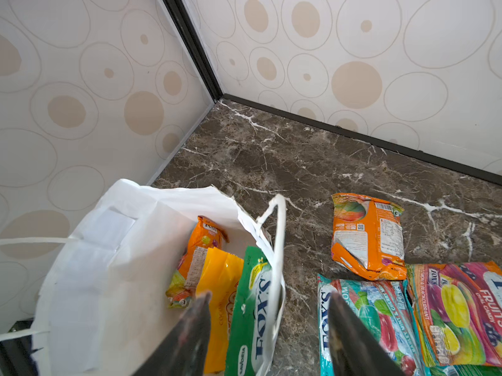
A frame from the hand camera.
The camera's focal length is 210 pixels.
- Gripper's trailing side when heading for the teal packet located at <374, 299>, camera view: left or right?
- left
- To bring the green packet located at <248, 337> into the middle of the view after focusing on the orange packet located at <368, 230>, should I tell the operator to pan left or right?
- left
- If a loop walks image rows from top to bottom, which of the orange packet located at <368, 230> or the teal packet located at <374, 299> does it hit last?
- the teal packet
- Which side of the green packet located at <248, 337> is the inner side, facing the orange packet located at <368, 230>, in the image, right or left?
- right
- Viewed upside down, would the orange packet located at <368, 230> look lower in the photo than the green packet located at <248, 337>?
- yes
